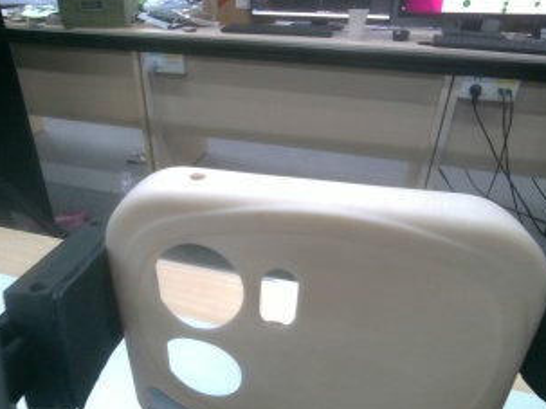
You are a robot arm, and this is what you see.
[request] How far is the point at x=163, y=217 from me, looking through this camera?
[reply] 72 mm
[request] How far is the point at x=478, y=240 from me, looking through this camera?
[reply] 64 mm
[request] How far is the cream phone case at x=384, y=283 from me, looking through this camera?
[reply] 68 mm
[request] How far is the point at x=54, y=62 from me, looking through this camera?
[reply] 1681 mm
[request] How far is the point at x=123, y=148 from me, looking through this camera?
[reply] 2374 mm
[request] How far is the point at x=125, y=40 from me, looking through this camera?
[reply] 1030 mm
